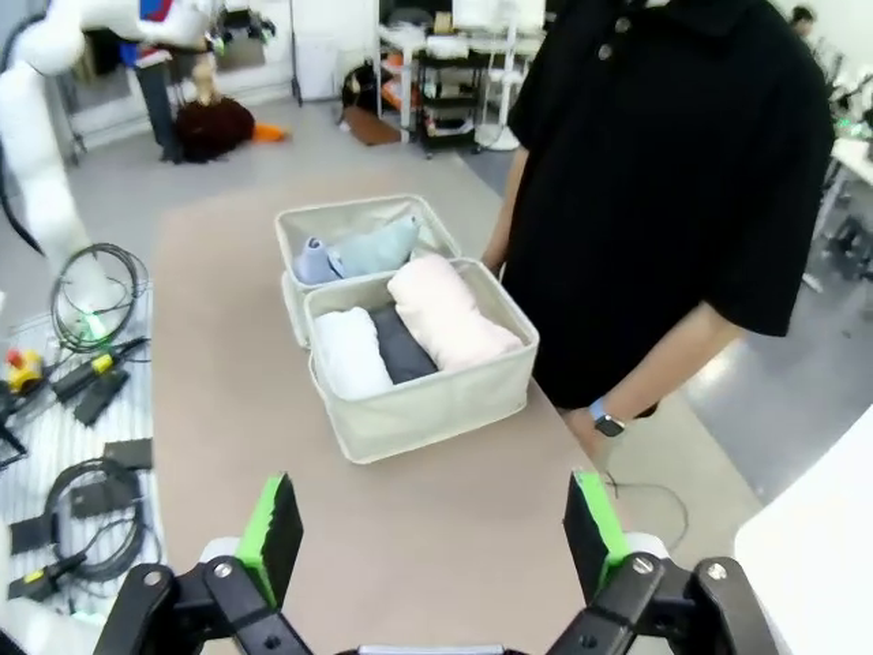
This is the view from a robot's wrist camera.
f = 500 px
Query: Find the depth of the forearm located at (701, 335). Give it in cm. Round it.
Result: About 58 centimeters.
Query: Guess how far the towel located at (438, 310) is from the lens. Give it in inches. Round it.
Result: About 26 inches.
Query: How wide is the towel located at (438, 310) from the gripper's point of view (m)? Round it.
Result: About 0.10 meters.
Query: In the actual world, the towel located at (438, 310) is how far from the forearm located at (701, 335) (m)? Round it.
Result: About 0.36 meters.
